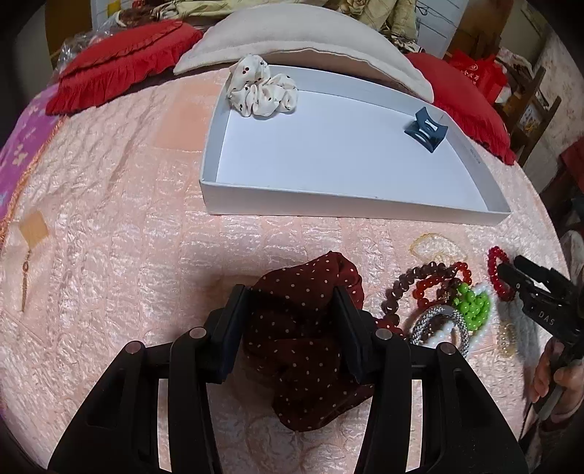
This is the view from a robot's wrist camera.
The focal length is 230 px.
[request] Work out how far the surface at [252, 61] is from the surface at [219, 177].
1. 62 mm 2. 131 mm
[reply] 2
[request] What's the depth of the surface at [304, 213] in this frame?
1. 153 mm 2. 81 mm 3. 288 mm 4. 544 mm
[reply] 1
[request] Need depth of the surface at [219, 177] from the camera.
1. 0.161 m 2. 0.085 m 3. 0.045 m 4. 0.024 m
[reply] 1
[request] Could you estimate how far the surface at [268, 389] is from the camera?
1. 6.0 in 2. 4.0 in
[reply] 2
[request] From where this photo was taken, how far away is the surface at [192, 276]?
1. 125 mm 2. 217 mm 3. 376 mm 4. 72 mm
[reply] 1
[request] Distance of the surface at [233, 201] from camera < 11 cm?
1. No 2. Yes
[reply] 1
